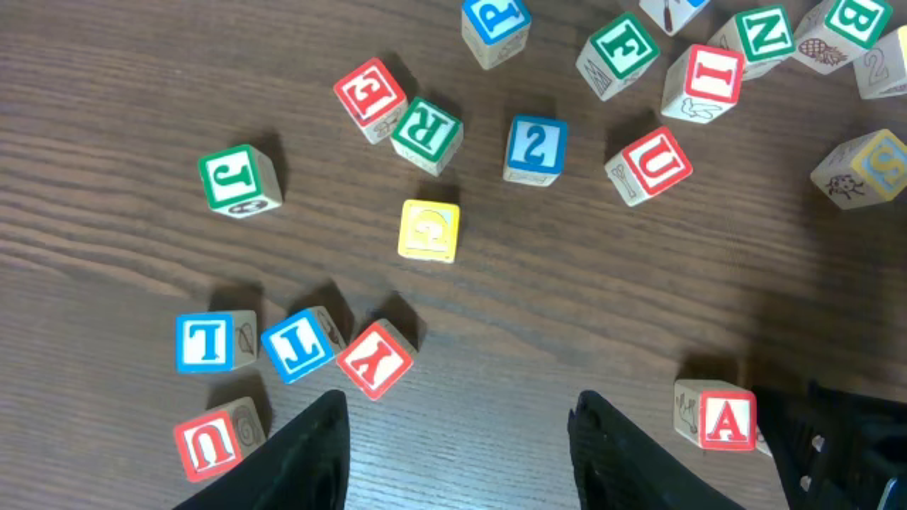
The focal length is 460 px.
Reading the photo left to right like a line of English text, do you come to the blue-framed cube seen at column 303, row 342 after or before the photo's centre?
before
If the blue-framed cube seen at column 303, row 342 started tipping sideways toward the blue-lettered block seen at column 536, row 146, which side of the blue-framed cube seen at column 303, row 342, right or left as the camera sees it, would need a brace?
right
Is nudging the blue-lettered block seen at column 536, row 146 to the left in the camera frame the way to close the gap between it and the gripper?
yes
